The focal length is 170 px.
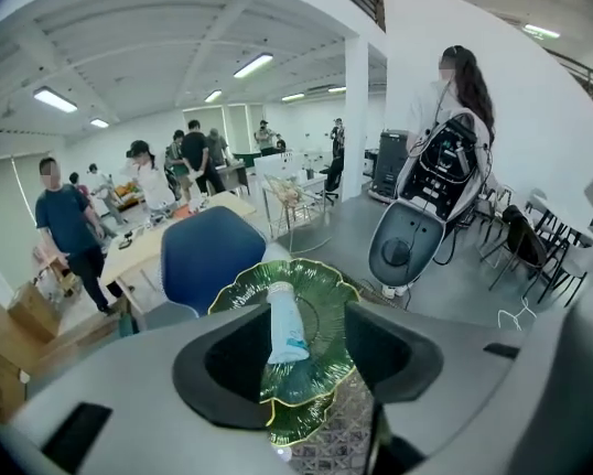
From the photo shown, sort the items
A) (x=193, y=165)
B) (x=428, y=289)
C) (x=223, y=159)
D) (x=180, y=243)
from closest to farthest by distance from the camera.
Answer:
1. (x=180, y=243)
2. (x=428, y=289)
3. (x=193, y=165)
4. (x=223, y=159)

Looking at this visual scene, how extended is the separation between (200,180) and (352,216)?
2.701 m

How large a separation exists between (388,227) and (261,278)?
0.793 meters

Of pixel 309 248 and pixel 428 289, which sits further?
pixel 309 248

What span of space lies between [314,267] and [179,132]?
3.856 m

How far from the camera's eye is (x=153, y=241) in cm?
115.2

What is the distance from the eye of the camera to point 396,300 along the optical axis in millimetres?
1101

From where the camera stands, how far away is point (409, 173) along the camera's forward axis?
0.633 m

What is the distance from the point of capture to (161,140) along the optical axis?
4056 millimetres

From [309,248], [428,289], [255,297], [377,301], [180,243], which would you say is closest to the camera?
[255,297]

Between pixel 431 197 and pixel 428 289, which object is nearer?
pixel 431 197

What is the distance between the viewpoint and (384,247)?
84.6 cm

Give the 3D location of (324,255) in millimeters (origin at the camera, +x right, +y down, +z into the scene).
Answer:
(271, 173, 1599)

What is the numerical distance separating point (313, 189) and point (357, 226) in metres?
0.705

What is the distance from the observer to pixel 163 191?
1511mm

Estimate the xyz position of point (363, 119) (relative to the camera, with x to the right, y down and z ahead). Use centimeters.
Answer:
(93.2, -167.1, 191.9)

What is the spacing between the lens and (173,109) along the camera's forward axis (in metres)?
3.882

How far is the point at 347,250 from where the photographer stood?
5.300 ft

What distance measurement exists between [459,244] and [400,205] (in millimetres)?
1559

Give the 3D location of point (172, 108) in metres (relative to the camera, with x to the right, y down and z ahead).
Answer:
(-4.139, -4.064, 3.847)

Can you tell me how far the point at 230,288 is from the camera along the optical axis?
8.21 inches

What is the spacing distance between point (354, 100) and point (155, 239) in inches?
109.41

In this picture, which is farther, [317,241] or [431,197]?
[317,241]
